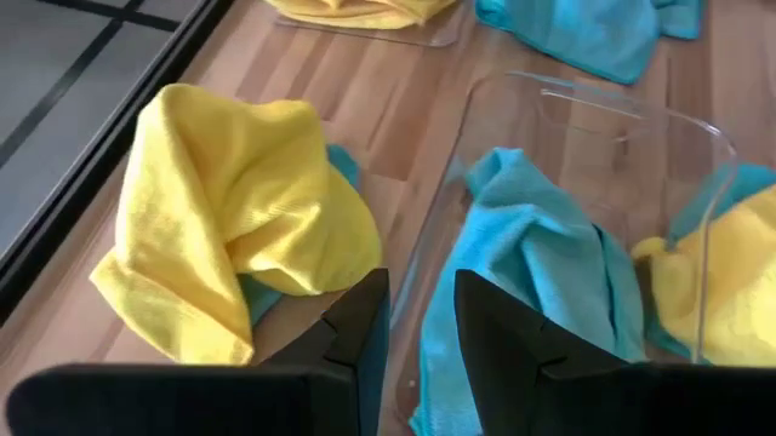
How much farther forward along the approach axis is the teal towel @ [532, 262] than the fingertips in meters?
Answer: 0.138 m.
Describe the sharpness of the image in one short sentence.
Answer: The image is somewhat soft and slightly blurry.
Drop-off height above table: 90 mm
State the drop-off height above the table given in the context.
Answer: The drop-off height above the table is 90 mm.
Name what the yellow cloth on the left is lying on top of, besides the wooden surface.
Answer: A blue cloth
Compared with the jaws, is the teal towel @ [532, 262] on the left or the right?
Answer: Right.
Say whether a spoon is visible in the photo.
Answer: No, there isn't one.
